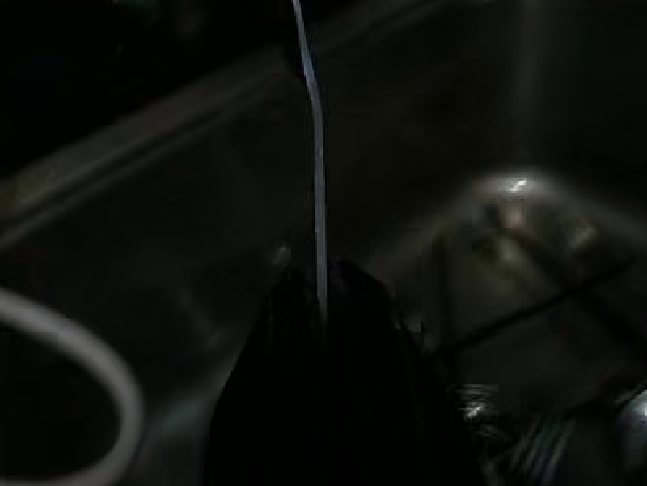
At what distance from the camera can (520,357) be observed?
0.483m

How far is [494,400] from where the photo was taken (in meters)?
0.460

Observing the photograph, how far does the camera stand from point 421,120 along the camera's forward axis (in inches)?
19.68

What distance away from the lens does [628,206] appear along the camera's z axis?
52.0 cm

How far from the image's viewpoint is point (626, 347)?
1.565 feet

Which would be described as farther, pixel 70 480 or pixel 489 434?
pixel 489 434

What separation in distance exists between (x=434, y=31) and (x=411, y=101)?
0.167 feet

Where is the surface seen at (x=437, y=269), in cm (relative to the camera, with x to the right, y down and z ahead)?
(9.0, 1.9, 53.3)

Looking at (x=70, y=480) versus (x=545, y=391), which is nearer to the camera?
(x=70, y=480)

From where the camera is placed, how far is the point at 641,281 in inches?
19.84

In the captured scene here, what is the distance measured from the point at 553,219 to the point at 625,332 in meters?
0.104

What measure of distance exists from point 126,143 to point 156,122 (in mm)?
21

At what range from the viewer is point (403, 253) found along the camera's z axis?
0.541 meters

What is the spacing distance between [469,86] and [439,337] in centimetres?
19.4

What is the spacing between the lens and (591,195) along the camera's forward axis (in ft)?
1.754

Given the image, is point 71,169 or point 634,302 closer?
point 71,169

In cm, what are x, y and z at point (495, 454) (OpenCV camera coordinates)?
(10.8, 13.2, 43.3)
